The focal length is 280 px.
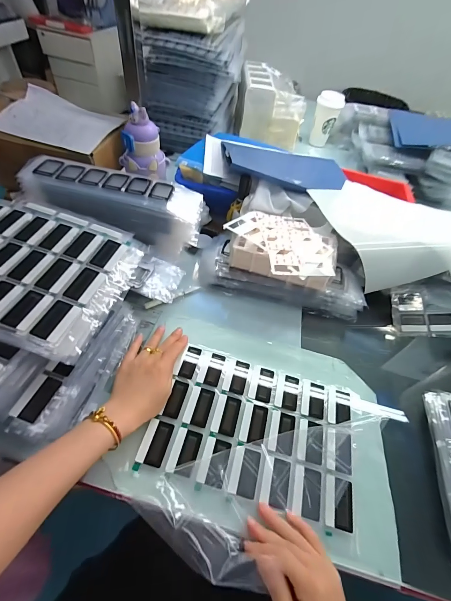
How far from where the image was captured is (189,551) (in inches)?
11.62

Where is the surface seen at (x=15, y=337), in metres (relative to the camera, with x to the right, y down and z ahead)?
(-0.246, 0.043, 0.328)

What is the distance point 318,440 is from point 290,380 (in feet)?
0.300

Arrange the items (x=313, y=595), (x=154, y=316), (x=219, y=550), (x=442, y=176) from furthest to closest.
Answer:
1. (x=442, y=176)
2. (x=154, y=316)
3. (x=219, y=550)
4. (x=313, y=595)

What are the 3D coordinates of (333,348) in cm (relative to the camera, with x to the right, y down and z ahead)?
(60.6, 26.7, 156.7)

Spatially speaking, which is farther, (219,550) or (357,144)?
(357,144)

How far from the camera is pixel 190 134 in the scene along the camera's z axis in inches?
32.91

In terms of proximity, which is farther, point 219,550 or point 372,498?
point 372,498

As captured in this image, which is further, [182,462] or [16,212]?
[16,212]

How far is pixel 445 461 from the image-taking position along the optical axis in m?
0.383

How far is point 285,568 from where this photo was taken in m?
0.273

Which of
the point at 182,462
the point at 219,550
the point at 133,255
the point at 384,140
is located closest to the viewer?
the point at 219,550

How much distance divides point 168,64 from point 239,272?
0.628m

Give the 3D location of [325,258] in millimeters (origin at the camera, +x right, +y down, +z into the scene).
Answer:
(177, -75, 497)

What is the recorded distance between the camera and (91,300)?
0.377m

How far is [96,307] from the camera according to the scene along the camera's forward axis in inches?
14.93

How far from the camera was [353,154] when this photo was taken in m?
0.939

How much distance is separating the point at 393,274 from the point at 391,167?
0.478m

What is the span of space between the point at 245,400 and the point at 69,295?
28.7 cm

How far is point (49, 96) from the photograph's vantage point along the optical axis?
32.70 inches

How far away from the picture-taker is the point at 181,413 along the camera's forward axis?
39.8 centimetres

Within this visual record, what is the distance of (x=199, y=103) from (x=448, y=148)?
696 mm

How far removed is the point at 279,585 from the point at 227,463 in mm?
125
